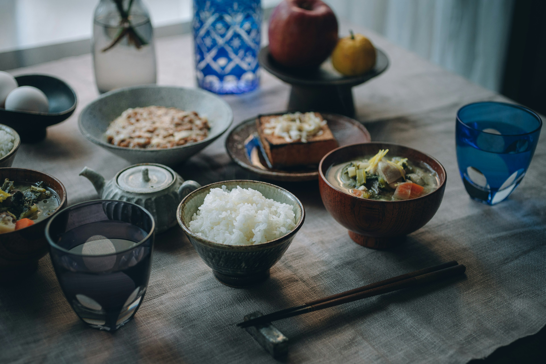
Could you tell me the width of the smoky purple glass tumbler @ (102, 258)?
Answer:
Approximately 80 mm.
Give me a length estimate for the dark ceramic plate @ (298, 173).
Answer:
Approximately 164 mm.
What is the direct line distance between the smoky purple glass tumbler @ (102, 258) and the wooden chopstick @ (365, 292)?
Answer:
Approximately 230 mm.
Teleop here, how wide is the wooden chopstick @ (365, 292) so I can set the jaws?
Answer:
Approximately 9 mm.
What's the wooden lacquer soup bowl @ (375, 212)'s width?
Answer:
Approximately 110 mm.
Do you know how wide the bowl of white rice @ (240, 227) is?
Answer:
Approximately 104 mm.
